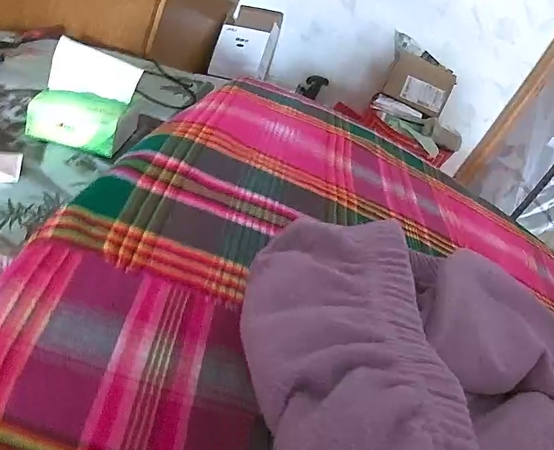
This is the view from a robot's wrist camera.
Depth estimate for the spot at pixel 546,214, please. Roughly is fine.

Depth: 167 centimetres.

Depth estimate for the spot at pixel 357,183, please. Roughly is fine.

Depth: 40 centimetres.

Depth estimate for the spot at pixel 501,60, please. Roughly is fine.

Depth: 116 centimetres.

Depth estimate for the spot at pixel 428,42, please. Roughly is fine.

Depth: 121 centimetres.

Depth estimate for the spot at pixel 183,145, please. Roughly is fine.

Depth: 32 centimetres.

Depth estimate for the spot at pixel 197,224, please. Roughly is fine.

Depth: 26 centimetres.

